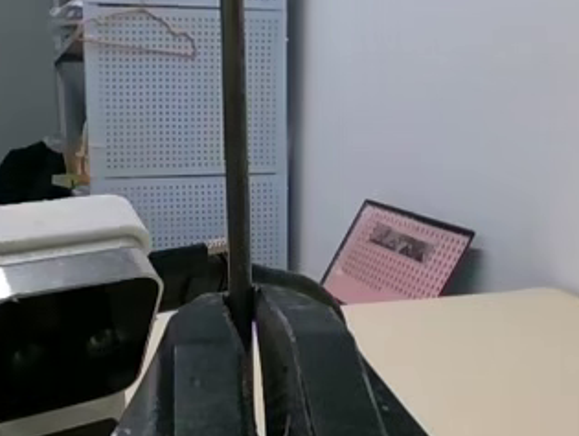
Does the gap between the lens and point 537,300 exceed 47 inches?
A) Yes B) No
B
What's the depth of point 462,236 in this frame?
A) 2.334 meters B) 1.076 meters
B
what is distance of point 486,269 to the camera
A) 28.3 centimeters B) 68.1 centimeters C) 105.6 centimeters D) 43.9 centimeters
C
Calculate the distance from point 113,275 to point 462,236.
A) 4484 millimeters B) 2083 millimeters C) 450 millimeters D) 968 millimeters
D
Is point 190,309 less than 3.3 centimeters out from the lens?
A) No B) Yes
A
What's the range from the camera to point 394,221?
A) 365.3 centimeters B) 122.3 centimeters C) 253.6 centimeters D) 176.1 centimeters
B
